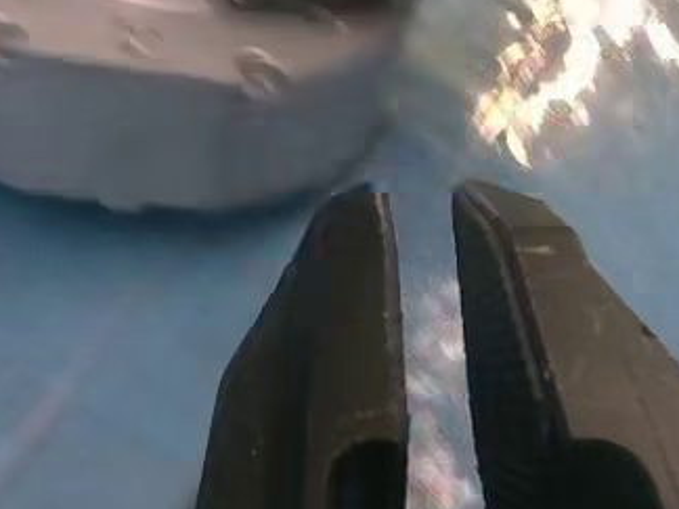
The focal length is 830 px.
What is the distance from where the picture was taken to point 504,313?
2.97 inches

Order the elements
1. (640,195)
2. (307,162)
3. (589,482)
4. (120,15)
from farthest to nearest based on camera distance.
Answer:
(640,195) > (307,162) > (120,15) > (589,482)

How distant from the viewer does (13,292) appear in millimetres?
122

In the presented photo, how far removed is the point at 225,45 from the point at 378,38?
0.023 metres

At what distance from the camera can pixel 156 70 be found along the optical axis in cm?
10.4

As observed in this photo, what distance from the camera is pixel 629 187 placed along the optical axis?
173 millimetres

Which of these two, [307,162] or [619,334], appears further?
[307,162]

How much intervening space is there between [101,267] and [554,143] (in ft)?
0.328

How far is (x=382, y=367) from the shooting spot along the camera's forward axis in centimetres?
6.7

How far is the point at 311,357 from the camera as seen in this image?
69mm

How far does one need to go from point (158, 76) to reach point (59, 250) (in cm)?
3.9

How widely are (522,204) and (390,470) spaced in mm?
37

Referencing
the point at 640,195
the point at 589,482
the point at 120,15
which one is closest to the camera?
the point at 589,482

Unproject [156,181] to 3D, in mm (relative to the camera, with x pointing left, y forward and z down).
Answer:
(27, 120, -11)

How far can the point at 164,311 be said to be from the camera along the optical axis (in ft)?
0.416

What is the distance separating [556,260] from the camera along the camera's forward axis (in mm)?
78

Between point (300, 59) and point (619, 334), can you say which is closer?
point (619, 334)

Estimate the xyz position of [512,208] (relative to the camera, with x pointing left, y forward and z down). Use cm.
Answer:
(-1.8, 8.7, -0.5)

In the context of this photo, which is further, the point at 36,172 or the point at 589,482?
the point at 36,172

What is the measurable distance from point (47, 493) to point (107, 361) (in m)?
0.020

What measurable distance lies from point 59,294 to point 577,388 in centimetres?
8.4

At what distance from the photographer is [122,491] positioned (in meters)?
0.108

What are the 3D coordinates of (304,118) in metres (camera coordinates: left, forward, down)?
(0.005, 0.119, -0.020)
